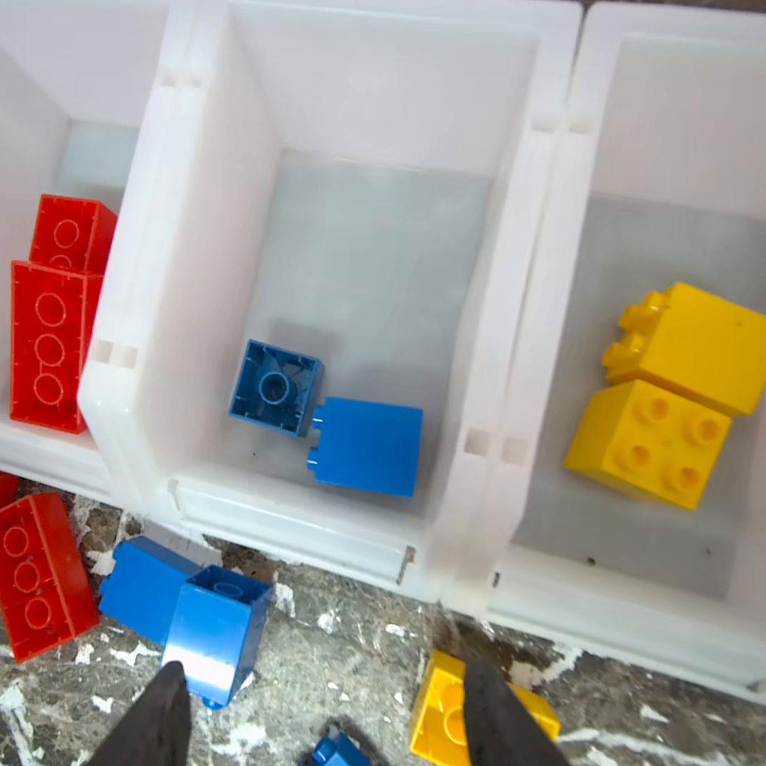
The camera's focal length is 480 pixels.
**Question:** If the image gets a direction arrow showing which way the gripper must move to reach the square yellow plastic brick at pixel (437,711), does it point right or left?
**Answer:** right

**Question:** To nudge the square yellow plastic brick at pixel (437,711) with the gripper, which way should the gripper head, left or right, from the camera's view?
**Answer:** right

